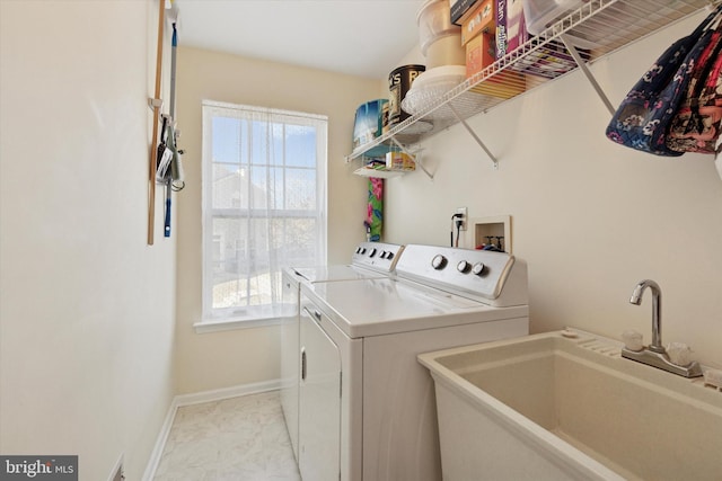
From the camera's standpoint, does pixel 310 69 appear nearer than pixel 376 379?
No

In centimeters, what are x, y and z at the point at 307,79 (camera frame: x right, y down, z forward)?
(-45, -136, 268)

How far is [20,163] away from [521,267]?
140cm

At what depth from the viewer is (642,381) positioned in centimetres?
88

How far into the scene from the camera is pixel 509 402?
1027mm

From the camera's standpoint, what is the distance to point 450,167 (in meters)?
1.91

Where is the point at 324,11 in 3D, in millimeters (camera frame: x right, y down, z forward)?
(-229, -1431, 1983)

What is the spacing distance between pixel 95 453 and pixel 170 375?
4.25ft

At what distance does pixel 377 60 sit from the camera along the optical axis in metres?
2.55

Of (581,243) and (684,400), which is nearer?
(684,400)

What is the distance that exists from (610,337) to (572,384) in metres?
0.23

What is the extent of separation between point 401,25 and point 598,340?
7.00 feet

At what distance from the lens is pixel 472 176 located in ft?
5.72

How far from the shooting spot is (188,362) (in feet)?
7.75

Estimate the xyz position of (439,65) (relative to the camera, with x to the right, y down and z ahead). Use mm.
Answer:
(363, -810, 1470)

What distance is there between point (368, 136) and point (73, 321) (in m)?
1.98

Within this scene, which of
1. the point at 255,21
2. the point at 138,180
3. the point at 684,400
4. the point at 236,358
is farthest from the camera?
the point at 236,358

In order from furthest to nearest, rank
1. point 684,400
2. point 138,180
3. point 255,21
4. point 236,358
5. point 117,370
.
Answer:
point 236,358, point 255,21, point 138,180, point 117,370, point 684,400

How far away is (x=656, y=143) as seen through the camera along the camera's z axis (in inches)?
30.2

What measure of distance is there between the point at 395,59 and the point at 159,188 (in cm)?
196

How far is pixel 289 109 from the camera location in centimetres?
260

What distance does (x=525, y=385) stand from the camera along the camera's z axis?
41.3 inches
